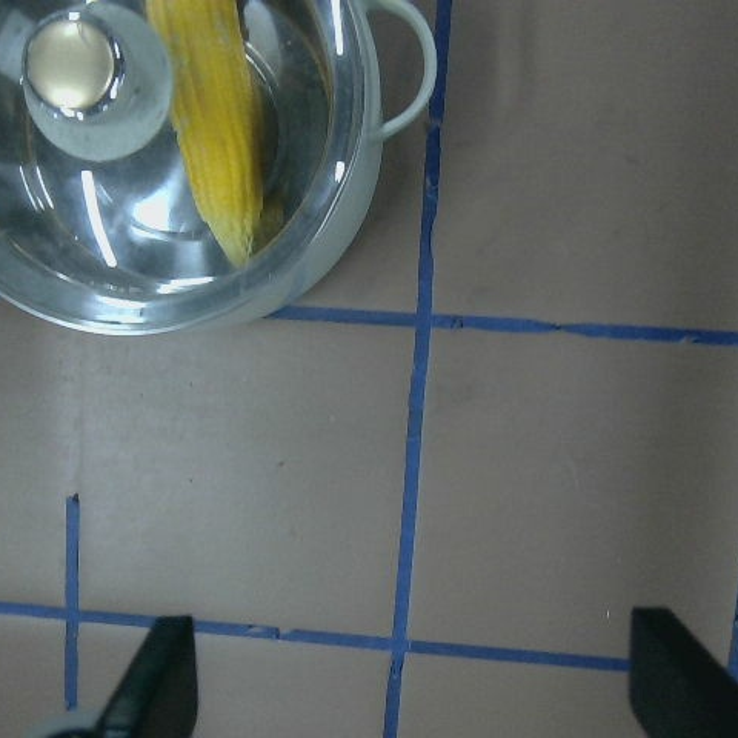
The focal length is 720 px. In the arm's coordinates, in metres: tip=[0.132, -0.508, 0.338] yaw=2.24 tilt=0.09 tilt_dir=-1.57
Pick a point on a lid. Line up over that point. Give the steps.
Lid: pixel (53, 185)
Where the gripper would land: (409, 424)
Offset right in the picture: about -0.217 m
Offset up in the picture: about 0.160 m
Picture right, in the arm's axes = (cos(yaw), sin(yaw)) = (cos(2.24), sin(2.24)) = (-0.620, 0.784)
Picture up, in the arm's axes = (-sin(yaw), cos(yaw)) = (-0.784, -0.620)
Move = offset right * picture right + offset up * picture up = -0.217 * (-0.620, 0.784) + 0.160 * (-0.784, -0.620) = (0.009, -0.269) m
Target = tip + move = (0.132, -0.508) + (0.009, -0.269) = (0.141, -0.777) m
Distance to move = sqrt(0.009^2 + (-0.269)^2) = 0.269 m
Lined up before the move (within 0.02 m)? 0.269 >= 0.02, so no
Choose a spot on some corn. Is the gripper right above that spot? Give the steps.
Corn: pixel (217, 122)
Where the gripper would land: (409, 424)
Offset right in the picture: about -0.103 m
Offset up in the picture: about 0.184 m
Picture right, in the arm's axes = (cos(yaw), sin(yaw)) = (cos(2.24), sin(2.24)) = (-0.620, 0.784)
Picture up, in the arm's axes = (-sin(yaw), cos(yaw)) = (-0.784, -0.620)
Move = offset right * picture right + offset up * picture up = -0.103 * (-0.620, 0.784) + 0.184 * (-0.784, -0.620) = (-0.080, -0.195) m
Target = tip + move = (0.132, -0.508) + (-0.080, -0.195) = (0.052, -0.703) m
Distance to move = sqrt((-0.080)^2 + (-0.195)^2) = 0.211 m
Lined up (within 0.02 m)? 0.211 >= 0.02, so no
